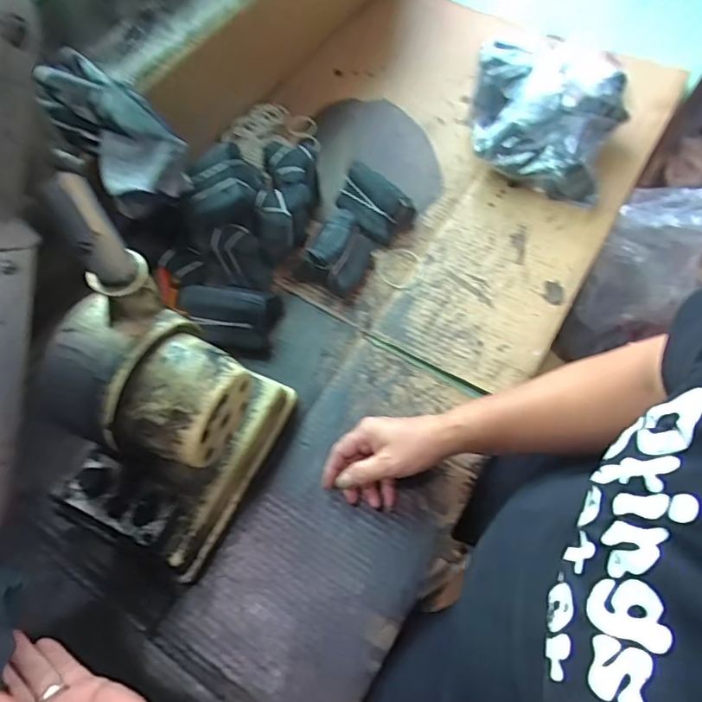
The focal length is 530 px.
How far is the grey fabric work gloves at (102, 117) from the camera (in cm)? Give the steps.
Edge pixels: (61, 48), (174, 197)
Physical size ≈ 19.7 cm
Size in the image = √((174 − 61)² + (197 − 48)²) = 187 px
Distance from the camera = focal length × physical size ÷ size in the image = 530 × 19.7 ÷ 187 = 55.8 cm
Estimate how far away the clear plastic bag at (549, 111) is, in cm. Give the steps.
Edge pixels: (549, 39), (549, 199)
Physical size ≈ 22.3 cm
Size in the image = 199 − 39 = 160 px
Distance from the camera = focal length × physical size ÷ size in the image = 530 × 22.3 ÷ 160 = 73.9 cm
